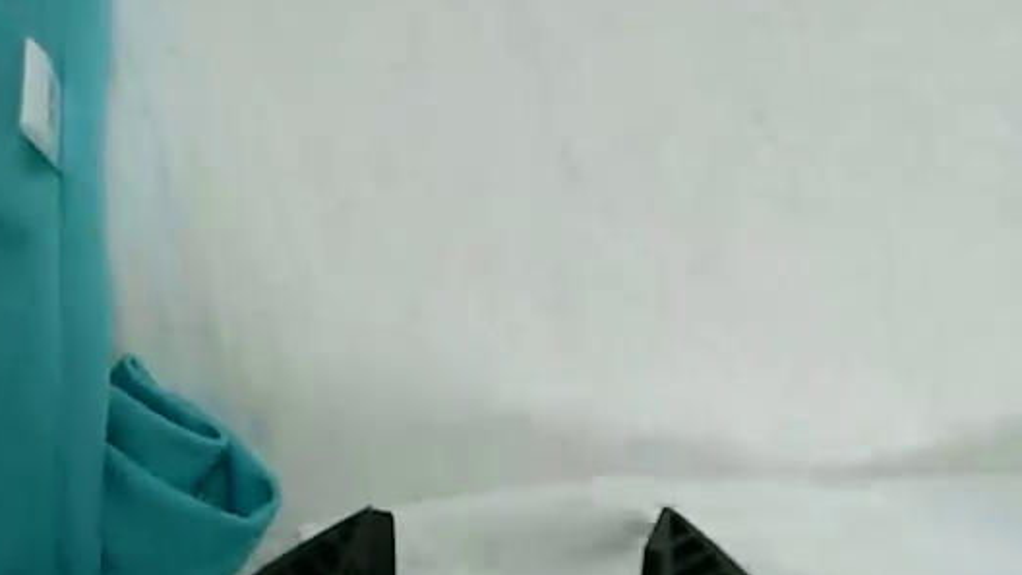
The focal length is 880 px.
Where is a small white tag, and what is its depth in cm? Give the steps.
Position in the image: (43, 103)
Edges: (38, 150), (43, 48)
Size in the image = √((43 − 38)² + (150 − 48)²) = 102 px
True size ≈ 1.6 cm
Depth = focal length × true size ÷ size in the image = 880 × 1.6 ÷ 102 = 13.8 cm
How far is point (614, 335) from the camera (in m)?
0.143
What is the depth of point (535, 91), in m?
0.137
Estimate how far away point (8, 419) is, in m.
0.139
